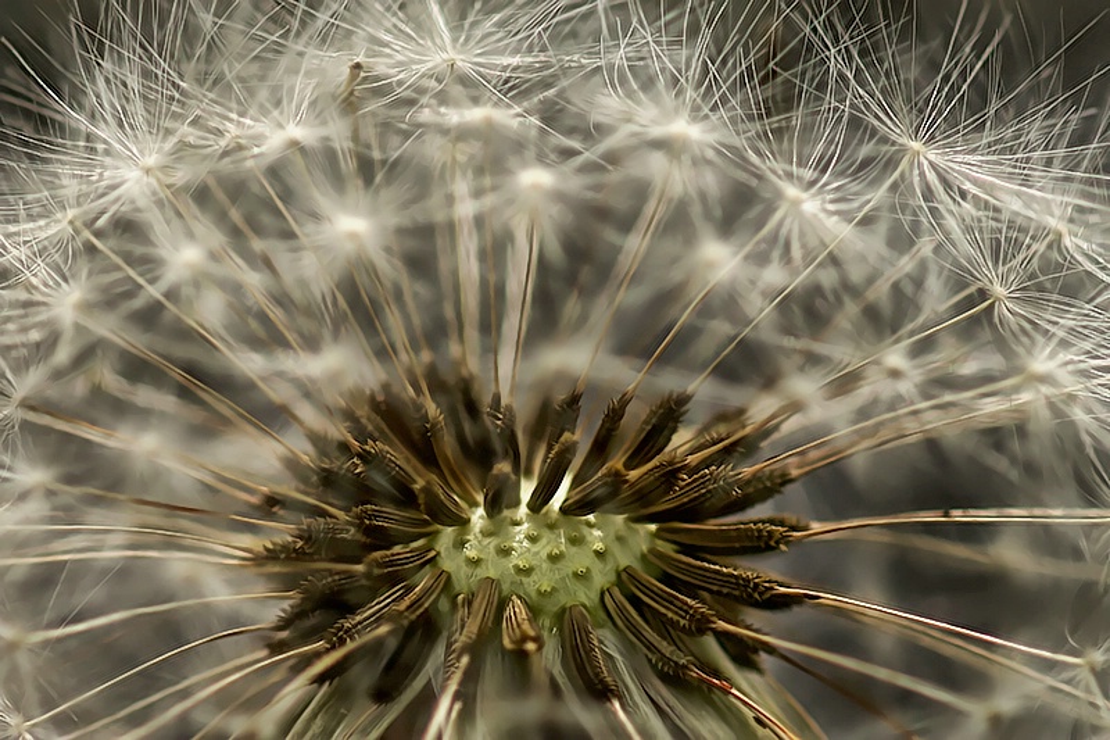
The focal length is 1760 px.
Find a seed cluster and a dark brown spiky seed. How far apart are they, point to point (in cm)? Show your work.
Seed cluster: pixel (530, 539), depth: about 4.1 cm
Dark brown spiky seed: pixel (723, 581), depth: about 4.0 cm
Gap across the image: about 0.4 cm
Depth gap = 4.1 - 4.0 = 0.1 cm
Total distance = sqrt(gap across the image^2 + depth gap^2) = sqrt(0.4^2 + 0.1^2) = 0.4 cm
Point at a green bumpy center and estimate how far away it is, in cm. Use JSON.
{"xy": [544, 556], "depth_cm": 4.0}
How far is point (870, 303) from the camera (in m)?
0.044
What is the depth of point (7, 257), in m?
0.043
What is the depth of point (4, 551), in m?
0.041
